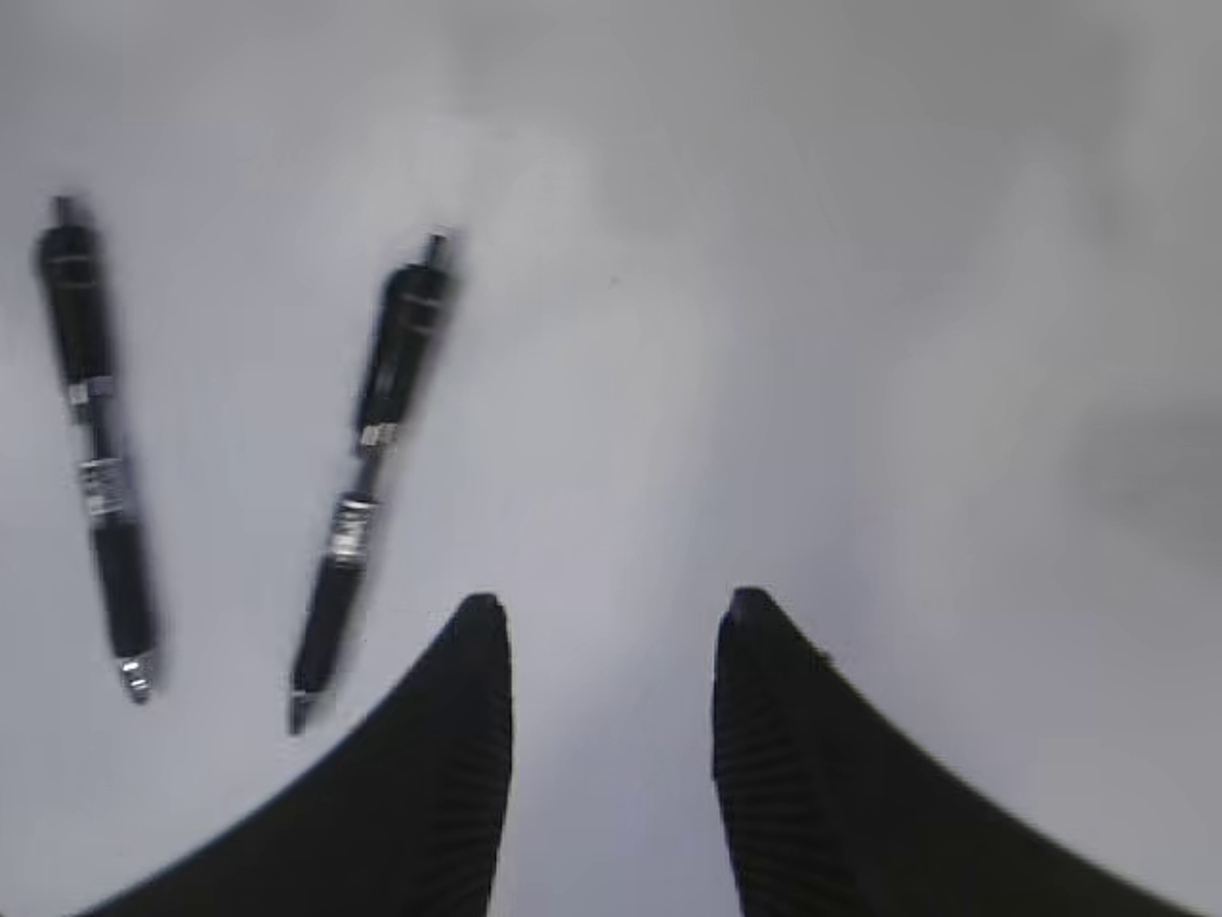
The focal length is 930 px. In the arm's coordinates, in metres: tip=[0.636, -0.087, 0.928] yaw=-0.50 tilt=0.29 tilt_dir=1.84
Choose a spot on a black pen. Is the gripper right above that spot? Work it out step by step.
Black pen: at (69, 253)
Spot straight below the gripper: (698, 410)
Error right in the image ≈ -0.178 m
Error up in the image ≈ 0.040 m
Image right, in the arm's axes = (cos(yaw), sin(yaw)) = (cos(-0.50), sin(-0.50)) = (0.878, -0.479)
Image up, in the arm's axes = (-sin(yaw), cos(yaw)) = (0.479, 0.878)
Move = error right · image right + error up · image up = -0.178 · (0.878, -0.479) + 0.040 · (0.479, 0.878) = (-0.137, 0.120) m
New position = tip + move = (0.636, -0.087) + (-0.137, 0.120) = (0.499, 0.033) m
Distance to move = √((-0.137)² + 0.120²) = 0.182 m
Lined up (within 0.02 m)? 0.182 ≥ 0.02, so no
